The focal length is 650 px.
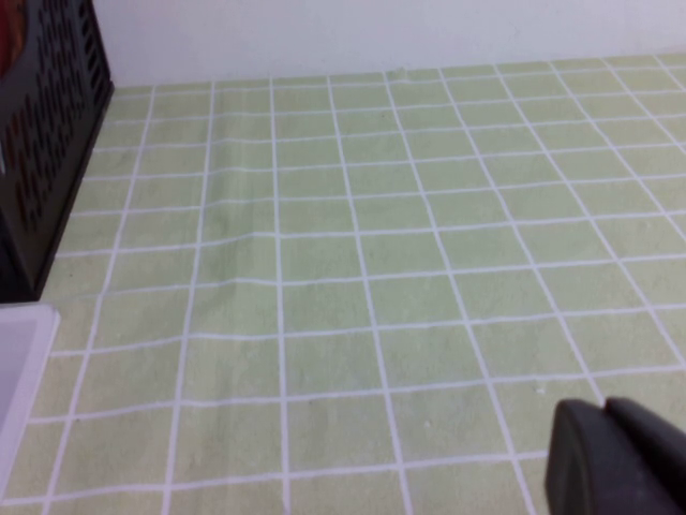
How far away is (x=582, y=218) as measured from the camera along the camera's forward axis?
0.397m

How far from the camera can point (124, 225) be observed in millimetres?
388

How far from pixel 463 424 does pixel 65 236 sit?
0.811 feet

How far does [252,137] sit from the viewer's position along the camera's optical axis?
0.470m

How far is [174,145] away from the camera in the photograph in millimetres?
459

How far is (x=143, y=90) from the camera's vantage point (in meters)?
0.523

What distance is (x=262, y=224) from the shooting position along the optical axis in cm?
39.2

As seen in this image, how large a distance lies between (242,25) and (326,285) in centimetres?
26.7

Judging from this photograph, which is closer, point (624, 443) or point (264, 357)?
point (624, 443)

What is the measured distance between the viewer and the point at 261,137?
47.0 cm

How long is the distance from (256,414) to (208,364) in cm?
3.8

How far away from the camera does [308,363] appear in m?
0.311

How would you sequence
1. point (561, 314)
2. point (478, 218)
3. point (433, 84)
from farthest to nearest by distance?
point (433, 84)
point (478, 218)
point (561, 314)

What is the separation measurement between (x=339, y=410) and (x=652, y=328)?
0.543 feet

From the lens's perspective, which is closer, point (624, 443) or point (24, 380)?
point (624, 443)

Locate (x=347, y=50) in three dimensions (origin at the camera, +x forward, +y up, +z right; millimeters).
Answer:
(538, 177, 11)

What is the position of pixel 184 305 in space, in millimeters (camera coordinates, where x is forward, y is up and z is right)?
(339, -21, -78)

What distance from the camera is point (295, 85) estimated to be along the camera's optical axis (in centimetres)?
53.1

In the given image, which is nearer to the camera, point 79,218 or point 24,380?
point 24,380

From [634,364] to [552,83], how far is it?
29.5 cm

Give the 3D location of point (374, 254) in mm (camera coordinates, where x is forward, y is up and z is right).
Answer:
(372, 6, 23)

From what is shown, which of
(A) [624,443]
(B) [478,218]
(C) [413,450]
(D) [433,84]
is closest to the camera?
(A) [624,443]

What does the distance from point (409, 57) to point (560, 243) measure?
24.3cm
